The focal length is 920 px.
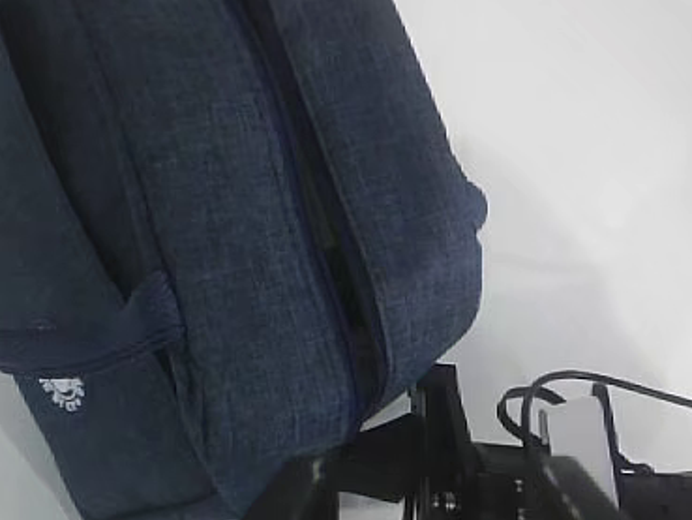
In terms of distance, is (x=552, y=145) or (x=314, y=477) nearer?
(x=314, y=477)

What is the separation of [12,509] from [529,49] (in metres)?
0.414

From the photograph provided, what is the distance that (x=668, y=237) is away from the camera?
618mm

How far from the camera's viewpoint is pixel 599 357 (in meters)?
0.564

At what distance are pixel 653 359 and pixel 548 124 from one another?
167 millimetres

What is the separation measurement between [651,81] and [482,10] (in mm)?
144

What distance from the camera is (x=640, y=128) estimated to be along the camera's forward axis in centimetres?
63.5

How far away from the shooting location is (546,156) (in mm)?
591

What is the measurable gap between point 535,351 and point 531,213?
0.293 ft

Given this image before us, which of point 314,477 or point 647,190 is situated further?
point 647,190

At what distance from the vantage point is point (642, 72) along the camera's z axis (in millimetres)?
651

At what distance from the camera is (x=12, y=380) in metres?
0.422

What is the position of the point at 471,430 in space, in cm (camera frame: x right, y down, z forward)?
(7.0, 9.6, 51.2)

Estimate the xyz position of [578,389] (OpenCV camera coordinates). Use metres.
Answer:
(0.141, 0.079, 0.549)

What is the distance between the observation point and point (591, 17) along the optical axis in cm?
64.3

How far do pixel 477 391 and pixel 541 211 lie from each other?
129mm

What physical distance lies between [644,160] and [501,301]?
6.65 inches

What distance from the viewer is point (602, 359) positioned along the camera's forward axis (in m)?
0.566

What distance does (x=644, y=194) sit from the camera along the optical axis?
61.9 centimetres

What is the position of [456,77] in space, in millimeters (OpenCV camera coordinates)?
(69, -114, 577)
